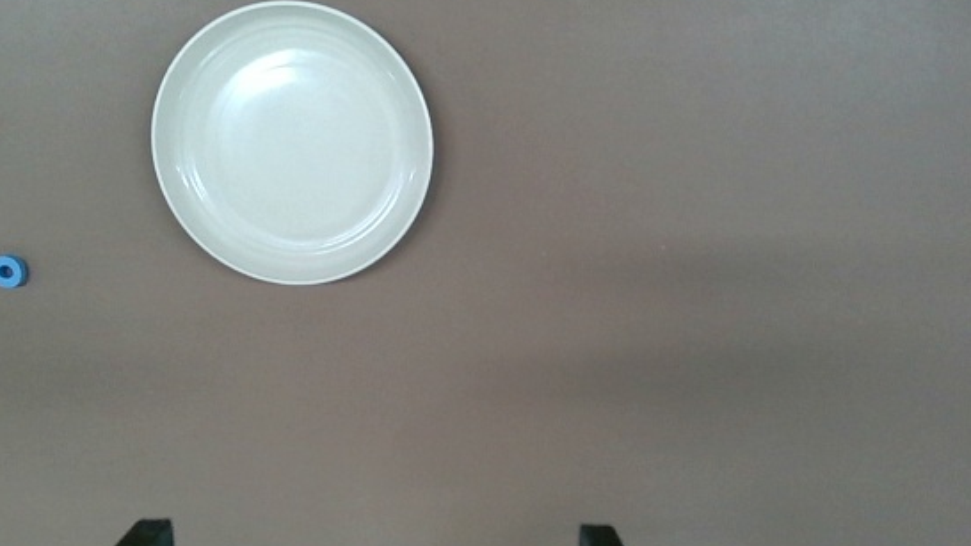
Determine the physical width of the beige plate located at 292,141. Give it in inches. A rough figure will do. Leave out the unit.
8

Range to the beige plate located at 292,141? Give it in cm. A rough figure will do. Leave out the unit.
51

